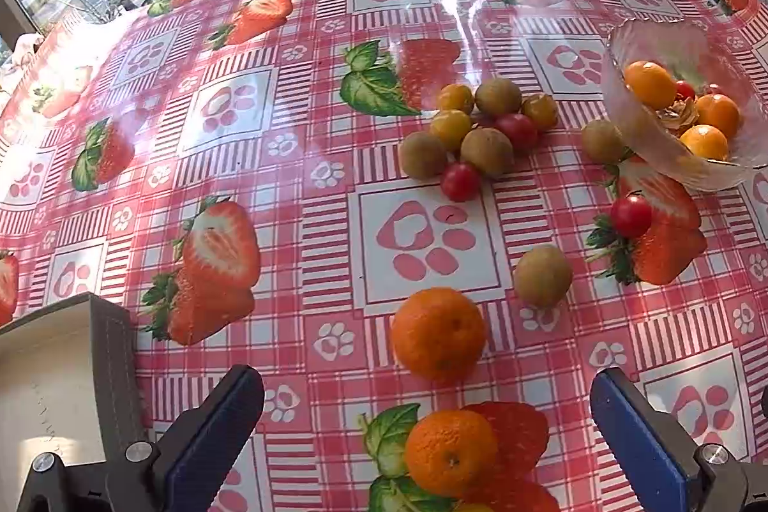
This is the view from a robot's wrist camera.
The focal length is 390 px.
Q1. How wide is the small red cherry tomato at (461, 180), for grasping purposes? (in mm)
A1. 20mm.

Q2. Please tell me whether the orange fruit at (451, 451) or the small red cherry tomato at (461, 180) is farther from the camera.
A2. The small red cherry tomato.

